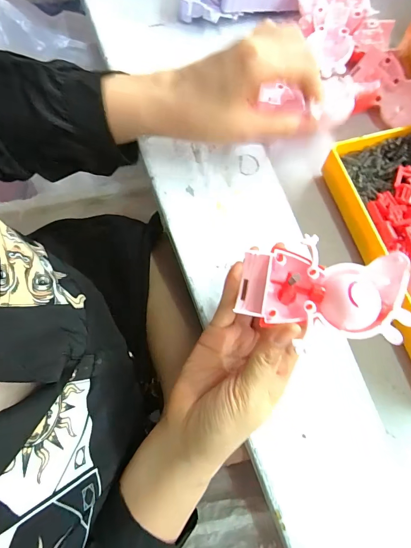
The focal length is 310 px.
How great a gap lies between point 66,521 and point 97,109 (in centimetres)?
31.1

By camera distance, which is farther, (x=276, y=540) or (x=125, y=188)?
(x=125, y=188)

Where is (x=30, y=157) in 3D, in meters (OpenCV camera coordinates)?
(-0.176, -0.117, 0.317)

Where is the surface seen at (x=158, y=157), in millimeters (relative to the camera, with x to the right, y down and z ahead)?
(-47, -117, 315)

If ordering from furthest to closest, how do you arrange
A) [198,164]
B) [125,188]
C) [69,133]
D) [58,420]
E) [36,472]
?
[125,188] > [198,164] > [69,133] > [58,420] > [36,472]

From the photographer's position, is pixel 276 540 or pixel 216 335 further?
pixel 276 540

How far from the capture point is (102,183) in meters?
0.667

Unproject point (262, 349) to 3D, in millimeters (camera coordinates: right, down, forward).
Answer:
(35, 47, 193)

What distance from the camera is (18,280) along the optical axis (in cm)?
23.1

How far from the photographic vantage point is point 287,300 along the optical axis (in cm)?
21.2

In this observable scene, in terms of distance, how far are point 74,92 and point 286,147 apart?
20.3 centimetres

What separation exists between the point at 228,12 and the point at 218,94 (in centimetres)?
20.2

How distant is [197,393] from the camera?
8.78 inches

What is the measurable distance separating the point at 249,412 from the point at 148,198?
58.4 cm

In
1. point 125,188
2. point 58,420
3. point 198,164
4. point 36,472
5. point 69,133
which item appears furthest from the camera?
point 125,188

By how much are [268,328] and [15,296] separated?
0.593 ft

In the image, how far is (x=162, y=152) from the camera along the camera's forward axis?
31.8 cm

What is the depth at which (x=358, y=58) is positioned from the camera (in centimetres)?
34.4

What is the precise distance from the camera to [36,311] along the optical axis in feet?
0.789

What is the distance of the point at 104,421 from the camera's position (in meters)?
0.258

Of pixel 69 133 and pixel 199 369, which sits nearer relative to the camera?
pixel 199 369

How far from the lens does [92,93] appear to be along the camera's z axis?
269mm

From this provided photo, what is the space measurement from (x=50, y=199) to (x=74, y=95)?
449mm
